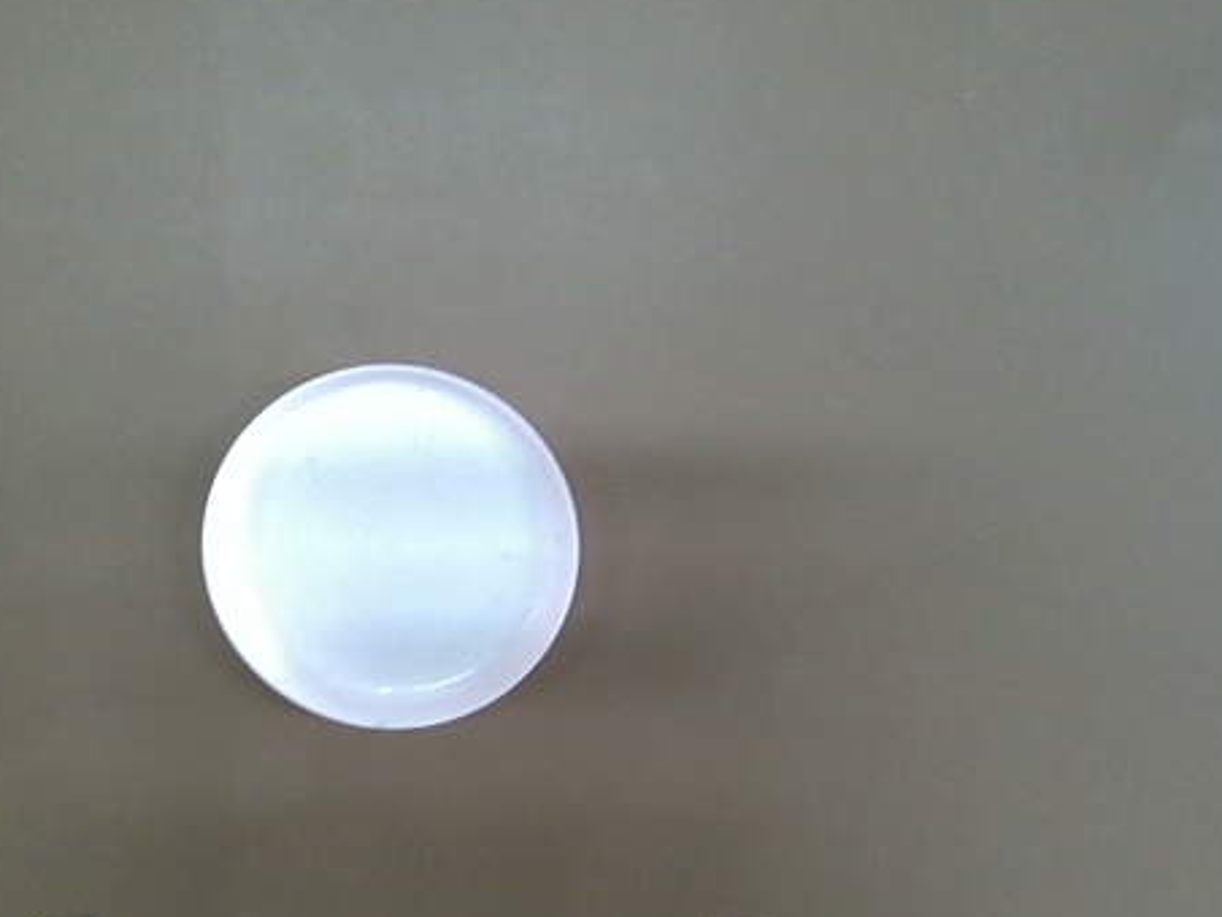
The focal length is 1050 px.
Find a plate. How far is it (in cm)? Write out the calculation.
Position in the image: (390, 531)
Edge pixels: (204, 547), (577, 547)
Size in pixels = 577 - 204 = 373 px
True size ≈ 18.5 cm
Distance = focal length · true size / size in pixels = 1050 · 18.5 / 373 = 52.1 cm
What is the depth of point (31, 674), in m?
0.55
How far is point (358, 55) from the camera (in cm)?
47.5
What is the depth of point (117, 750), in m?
0.56
